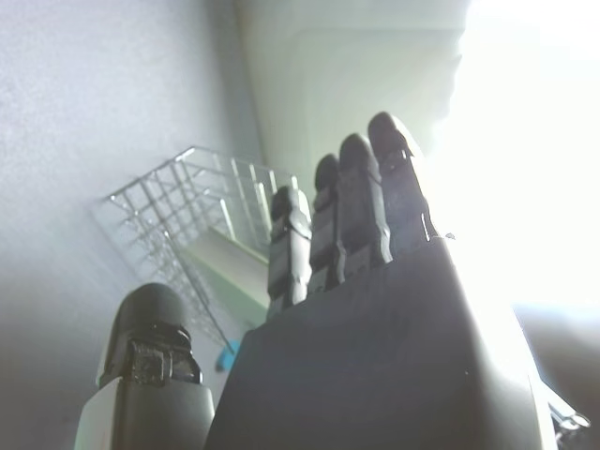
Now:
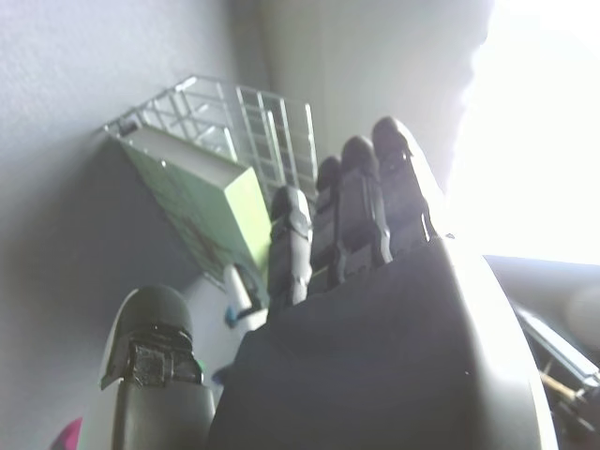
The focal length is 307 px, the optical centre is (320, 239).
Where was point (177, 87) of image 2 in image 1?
[177, 158]
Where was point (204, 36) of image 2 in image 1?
[202, 113]
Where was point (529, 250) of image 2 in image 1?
[507, 293]
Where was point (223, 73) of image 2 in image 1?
[219, 146]
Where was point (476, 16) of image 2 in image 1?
[440, 95]
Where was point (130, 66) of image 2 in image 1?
[136, 144]
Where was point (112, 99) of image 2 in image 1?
[118, 173]
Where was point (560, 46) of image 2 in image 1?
[514, 119]
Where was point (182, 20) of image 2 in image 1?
[183, 102]
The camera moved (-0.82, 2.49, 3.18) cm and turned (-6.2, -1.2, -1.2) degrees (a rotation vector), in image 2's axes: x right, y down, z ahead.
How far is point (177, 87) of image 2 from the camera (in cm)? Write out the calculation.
In image 1: (177, 158)
Lens distortion: small
With the camera's turn undone = (177, 158) rotated by (6.2, 1.2, 1.2) degrees = (182, 119)
Parallax in y = 119 - 87 = 32 px
Pixels from centre = 119 - 239 = -120 px
Depth = (focal length · move down - pixels from centre · move ahead) / parallax = (307 · 2.49 - (-120) · 3.18) / 32 = (764.43 - (-381.6)) / 32 = 1146.03 / 32 = 35.8 cm
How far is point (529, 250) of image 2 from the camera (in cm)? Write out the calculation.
In image 1: (507, 293)
Lens distortion: small
With the camera's turn undone = (507, 293) rotated by (6.2, 1.2, 1.2) degrees = (512, 264)
Parallax in x = 512 - 529 = -17 px
Pixels from centre = 512 - 320 = 192 px
Depth = (focal length · move right - pixels from centre · move ahead) / parallax = (307 · (-0.82) - 192 · 3.18) / (-17) = (-251.74 - 610.56) / (-17) = -862.3 / (-17) = 50.7 cm
